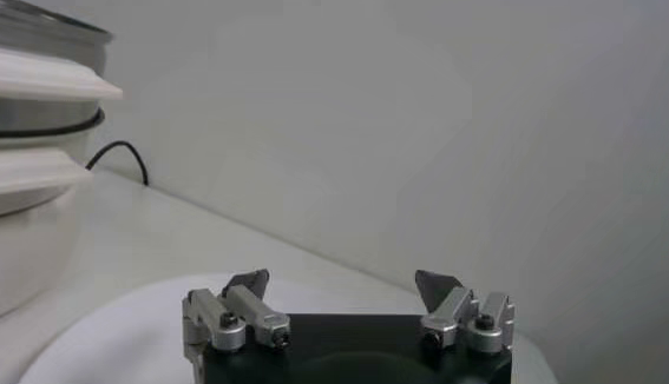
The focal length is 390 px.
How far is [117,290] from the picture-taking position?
1.162 ft

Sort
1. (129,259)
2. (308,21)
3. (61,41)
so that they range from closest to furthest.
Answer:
1. (61,41)
2. (129,259)
3. (308,21)

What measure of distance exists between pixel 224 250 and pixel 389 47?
32.9 centimetres

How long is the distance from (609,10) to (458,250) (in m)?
0.318

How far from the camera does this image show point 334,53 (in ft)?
1.658

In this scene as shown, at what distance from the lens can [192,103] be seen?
56.1cm

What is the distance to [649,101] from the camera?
1.404ft

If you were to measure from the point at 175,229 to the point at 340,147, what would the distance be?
242 millimetres

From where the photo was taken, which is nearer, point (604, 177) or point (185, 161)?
point (604, 177)

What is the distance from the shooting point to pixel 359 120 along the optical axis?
1.667 ft

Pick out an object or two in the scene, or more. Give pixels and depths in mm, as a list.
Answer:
- plate (122, 346): 280 mm

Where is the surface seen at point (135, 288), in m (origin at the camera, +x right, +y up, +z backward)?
(-0.192, -0.092, -0.365)

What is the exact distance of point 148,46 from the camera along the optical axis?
572mm

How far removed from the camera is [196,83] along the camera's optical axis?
1.828ft

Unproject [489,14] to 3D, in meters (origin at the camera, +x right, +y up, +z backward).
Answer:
(0.179, 0.206, -0.447)

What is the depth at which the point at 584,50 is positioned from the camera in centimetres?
43.2

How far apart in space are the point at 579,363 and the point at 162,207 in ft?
1.964

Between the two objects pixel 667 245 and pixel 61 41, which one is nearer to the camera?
pixel 61 41
